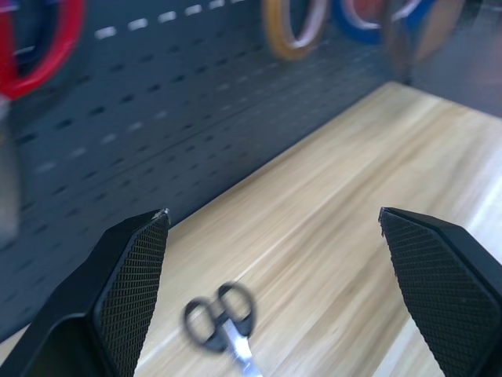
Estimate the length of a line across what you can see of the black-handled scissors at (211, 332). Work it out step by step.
True size ≈ 5.6 cm
Opposite edges: (187, 335), (253, 328)
Size in the image = √((253 - 187)² + (335 - 328)²) = 66 px
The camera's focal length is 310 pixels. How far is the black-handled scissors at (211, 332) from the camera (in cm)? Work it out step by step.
Distance = focal length × true size / size in the image = 310 × 5.6 / 66 = 26.3 cm
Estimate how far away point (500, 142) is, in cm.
46.2
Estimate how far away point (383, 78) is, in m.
0.582
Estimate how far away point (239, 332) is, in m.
0.263
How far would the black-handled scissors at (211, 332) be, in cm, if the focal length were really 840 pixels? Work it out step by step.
Distance = focal length × true size / size in the image = 840 × 5.6 / 66 = 71.3 cm
